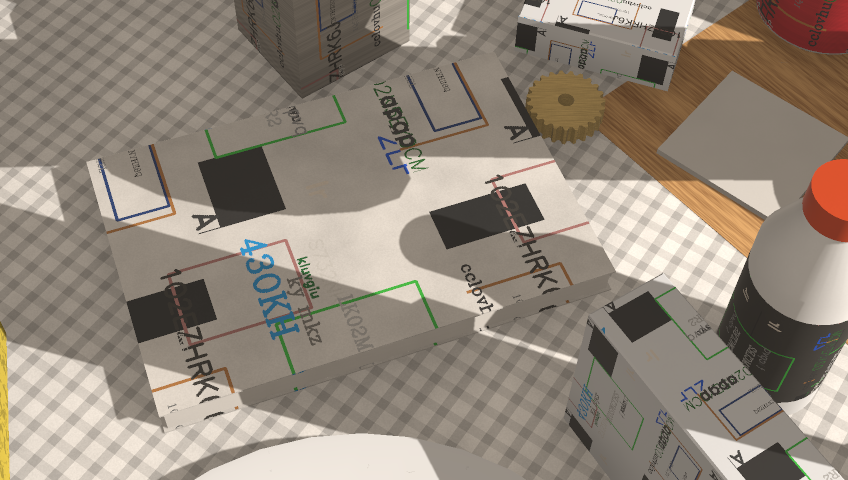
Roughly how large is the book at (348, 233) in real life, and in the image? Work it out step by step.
Real span ≈ 22.2 cm
Edge pixels: (125, 297), (560, 173)
Apparent span = √((560 − 125)² + (297 − 173)²) = 452 px
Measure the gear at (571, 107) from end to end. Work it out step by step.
Real span ≈ 4.1 cm
Edge pixels: (526, 102), (603, 111)
Apparent span = √((603 − 526)² + (111 − 102)²) = 78 px
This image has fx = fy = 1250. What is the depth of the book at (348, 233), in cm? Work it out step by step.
Depth = focal length × real span ÷ apparent span = 1250 × 22.2 ÷ 452 = 61.4 cm
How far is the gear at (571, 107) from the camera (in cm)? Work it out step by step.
Depth = focal length × real span ÷ apparent span = 1250 × 4.1 ÷ 78 = 65.7 cm
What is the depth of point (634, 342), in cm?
48.5
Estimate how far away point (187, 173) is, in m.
0.624
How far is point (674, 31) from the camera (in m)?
0.669
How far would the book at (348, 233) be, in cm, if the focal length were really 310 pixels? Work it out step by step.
Depth = focal length × real span ÷ apparent span = 310 × 22.2 ÷ 452 = 15.2 cm
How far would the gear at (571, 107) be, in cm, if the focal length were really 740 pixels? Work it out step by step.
Depth = focal length × real span ÷ apparent span = 740 × 4.1 ÷ 78 = 38.9 cm
